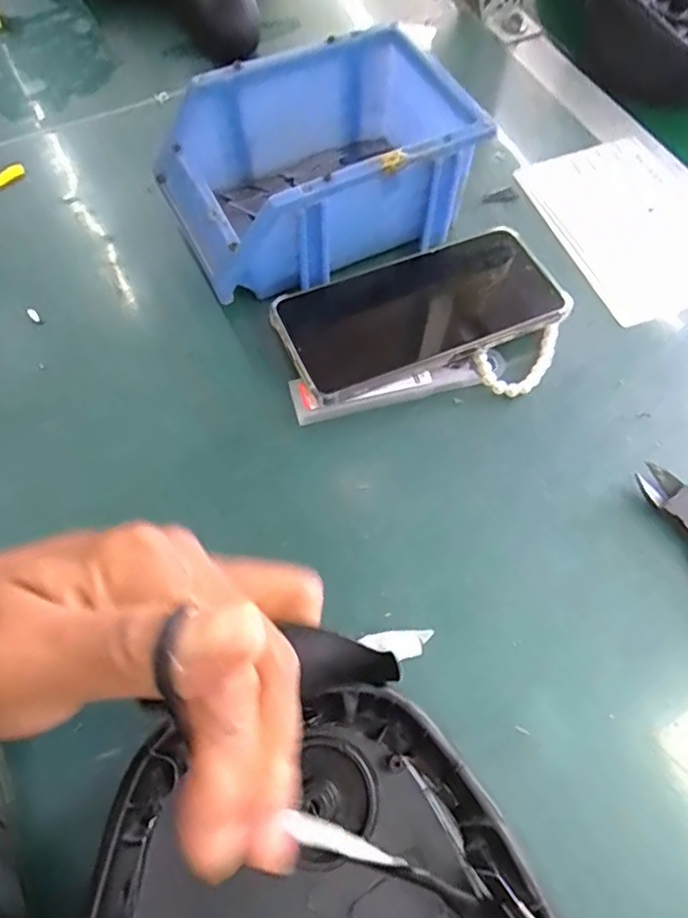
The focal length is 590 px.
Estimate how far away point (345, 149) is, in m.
0.33
